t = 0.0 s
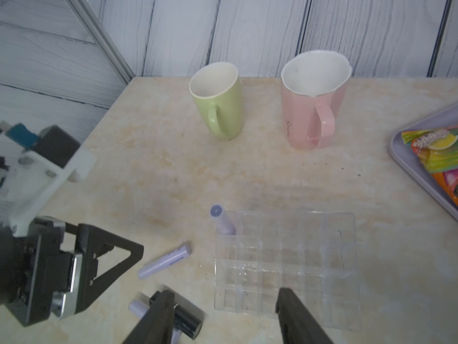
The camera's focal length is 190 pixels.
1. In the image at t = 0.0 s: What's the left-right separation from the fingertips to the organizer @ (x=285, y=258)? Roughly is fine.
3 inches to the right
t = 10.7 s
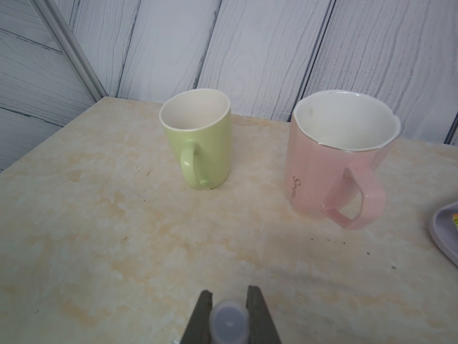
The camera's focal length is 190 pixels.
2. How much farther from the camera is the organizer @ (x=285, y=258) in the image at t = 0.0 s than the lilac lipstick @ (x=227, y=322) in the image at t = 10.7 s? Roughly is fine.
7 inches
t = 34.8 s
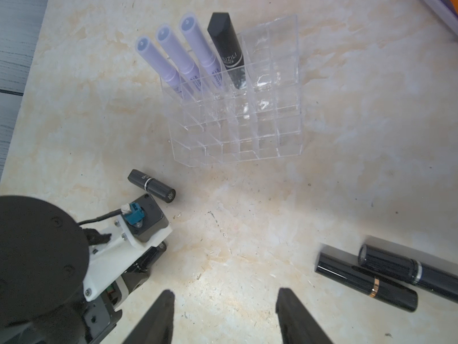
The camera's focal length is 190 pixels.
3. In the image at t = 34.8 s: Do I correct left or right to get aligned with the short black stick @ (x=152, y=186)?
Left
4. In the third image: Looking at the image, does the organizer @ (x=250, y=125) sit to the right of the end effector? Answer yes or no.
Yes
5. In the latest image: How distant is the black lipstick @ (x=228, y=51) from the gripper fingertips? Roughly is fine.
7 inches
